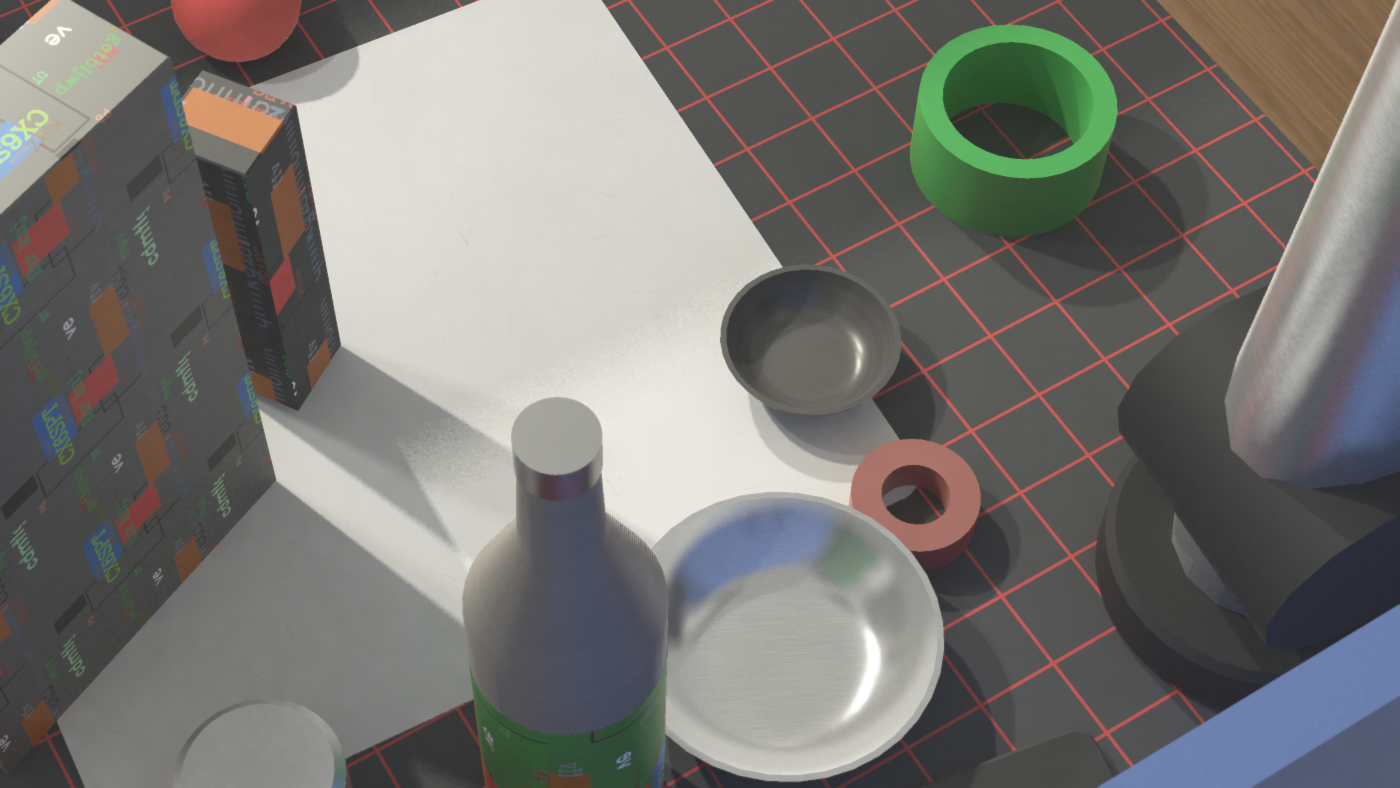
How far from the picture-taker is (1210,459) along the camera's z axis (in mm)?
981

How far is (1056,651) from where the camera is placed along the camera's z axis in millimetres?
1073

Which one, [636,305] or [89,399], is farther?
[636,305]

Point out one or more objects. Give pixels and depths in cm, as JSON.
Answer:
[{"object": "bowl", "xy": [794, 636], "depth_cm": 106.8}]

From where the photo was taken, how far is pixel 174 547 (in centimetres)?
105.4

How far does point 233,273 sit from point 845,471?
29.9 cm

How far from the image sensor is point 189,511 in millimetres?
1049

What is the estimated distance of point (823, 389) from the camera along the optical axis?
44.89 inches

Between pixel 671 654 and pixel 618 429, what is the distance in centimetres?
12.7

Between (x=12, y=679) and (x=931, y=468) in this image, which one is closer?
(x=12, y=679)

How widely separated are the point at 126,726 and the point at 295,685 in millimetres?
75

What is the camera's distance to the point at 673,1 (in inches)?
50.36

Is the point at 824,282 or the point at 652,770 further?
the point at 824,282

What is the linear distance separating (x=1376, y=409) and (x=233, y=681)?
0.505m

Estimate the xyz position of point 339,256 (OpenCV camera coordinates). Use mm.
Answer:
(-180, -69, 1181)

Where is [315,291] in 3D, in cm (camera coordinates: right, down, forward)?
(-17.8, -4.7, 109.5)

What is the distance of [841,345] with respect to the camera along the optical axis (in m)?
1.154

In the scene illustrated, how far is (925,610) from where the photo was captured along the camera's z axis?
1.049 metres
